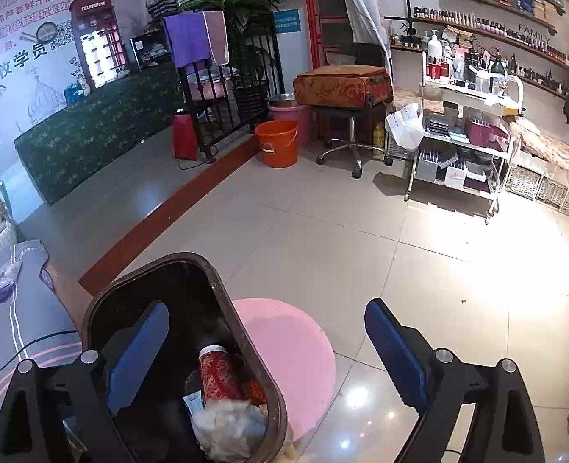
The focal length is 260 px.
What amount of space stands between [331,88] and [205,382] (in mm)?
1412

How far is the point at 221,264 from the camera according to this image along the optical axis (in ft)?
3.705

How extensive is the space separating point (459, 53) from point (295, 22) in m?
1.349

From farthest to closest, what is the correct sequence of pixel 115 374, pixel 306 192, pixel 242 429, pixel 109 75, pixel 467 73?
pixel 109 75 → pixel 306 192 → pixel 467 73 → pixel 242 429 → pixel 115 374

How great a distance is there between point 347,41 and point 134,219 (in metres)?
1.768

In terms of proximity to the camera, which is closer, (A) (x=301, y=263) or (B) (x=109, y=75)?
(A) (x=301, y=263)

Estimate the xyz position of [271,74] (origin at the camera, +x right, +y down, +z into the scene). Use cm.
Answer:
(-9.7, -137.2, 200.6)

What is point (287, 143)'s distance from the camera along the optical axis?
1.600 meters

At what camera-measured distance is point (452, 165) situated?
3.524ft

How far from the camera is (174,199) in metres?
1.382

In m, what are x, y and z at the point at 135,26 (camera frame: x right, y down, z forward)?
(-1.686, -2.413, 1.958)

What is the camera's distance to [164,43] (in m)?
2.187

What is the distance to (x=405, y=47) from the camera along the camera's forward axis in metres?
1.304

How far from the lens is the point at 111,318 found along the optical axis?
309 mm

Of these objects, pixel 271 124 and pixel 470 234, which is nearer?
pixel 470 234

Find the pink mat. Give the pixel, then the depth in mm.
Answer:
(292,365), 477 mm

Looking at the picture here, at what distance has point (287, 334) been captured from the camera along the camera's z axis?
53.1cm

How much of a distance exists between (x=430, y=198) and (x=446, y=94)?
0.582 m
